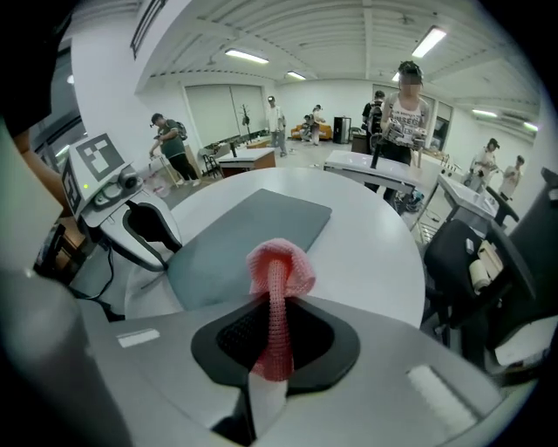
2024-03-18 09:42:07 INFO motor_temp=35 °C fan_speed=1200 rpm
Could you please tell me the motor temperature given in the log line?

35 °C

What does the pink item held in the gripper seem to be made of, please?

It seems to be made of a soft, textured fabric.

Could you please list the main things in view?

A pink cloth held by a gripper, a round white table with a dark grey board on it, a black chair, other desks, and several people are in view.

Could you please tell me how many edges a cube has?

12 edges

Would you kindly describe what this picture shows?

A wide-angle view from a gripper shows it holding a pink cloth over a round white table with a grey board, in a bright room where several people are standing or working.

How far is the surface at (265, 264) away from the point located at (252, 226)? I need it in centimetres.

8.7

